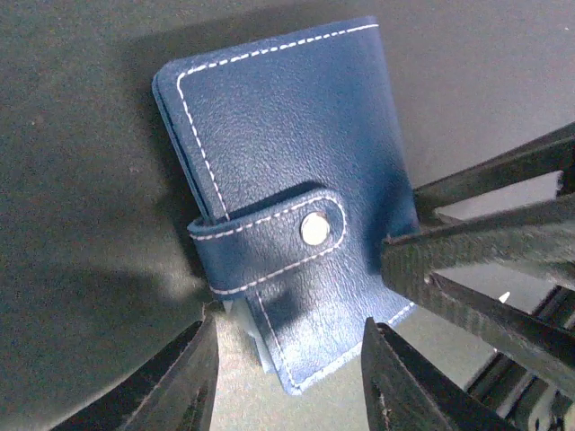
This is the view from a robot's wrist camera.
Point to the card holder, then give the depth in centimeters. (287, 135), 10 centimeters
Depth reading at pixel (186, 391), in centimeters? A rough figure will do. 7 centimeters
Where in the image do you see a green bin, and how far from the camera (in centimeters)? no green bin in this image
